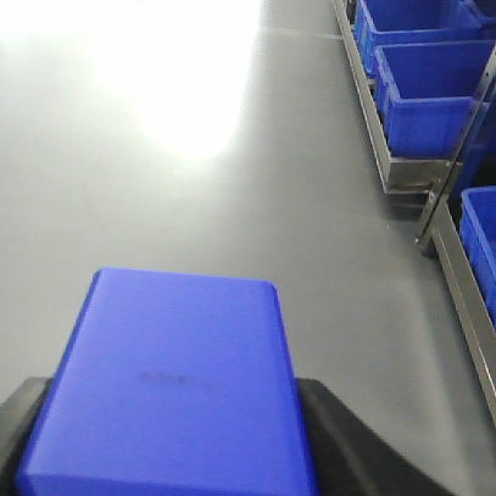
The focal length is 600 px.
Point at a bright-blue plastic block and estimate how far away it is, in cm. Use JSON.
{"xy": [166, 474], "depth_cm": 8.9}
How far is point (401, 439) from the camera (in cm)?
125.6
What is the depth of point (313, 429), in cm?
10.2
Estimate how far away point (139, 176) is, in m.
1.91
